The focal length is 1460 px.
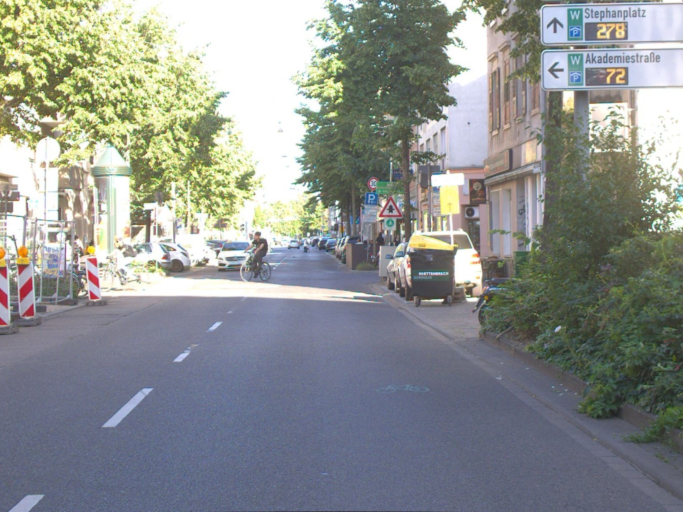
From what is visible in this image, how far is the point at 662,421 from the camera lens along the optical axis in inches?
435

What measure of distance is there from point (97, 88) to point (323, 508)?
28441 mm

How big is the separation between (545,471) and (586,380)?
4.38 m

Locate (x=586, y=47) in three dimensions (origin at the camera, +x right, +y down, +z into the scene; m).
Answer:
(3.04, -2.58, 18.20)

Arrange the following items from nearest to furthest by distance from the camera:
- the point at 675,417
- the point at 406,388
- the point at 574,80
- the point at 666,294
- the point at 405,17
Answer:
the point at 675,417 → the point at 666,294 → the point at 406,388 → the point at 574,80 → the point at 405,17

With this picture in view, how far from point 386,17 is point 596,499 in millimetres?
36492

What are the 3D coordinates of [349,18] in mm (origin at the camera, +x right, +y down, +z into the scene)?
(247, -7338, 45374)

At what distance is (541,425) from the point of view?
40.1 ft

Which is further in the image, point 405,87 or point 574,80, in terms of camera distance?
point 405,87

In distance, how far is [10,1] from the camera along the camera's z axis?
115 ft

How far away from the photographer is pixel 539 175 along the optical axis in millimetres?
42699

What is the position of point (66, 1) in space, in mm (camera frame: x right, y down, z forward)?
(-6608, -6091, 35108)

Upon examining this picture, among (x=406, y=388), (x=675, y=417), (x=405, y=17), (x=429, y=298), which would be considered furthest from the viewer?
(x=405, y=17)

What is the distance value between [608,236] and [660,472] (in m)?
5.79

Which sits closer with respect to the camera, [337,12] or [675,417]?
[675,417]

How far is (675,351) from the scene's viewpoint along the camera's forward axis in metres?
11.9

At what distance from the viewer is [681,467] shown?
9836mm

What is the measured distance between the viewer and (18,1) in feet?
111

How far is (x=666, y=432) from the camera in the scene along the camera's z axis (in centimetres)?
1044

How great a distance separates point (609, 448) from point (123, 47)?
26.5 m

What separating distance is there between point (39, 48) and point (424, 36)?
47.0ft

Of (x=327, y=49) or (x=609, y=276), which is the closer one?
(x=609, y=276)

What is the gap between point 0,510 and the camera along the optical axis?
832 centimetres
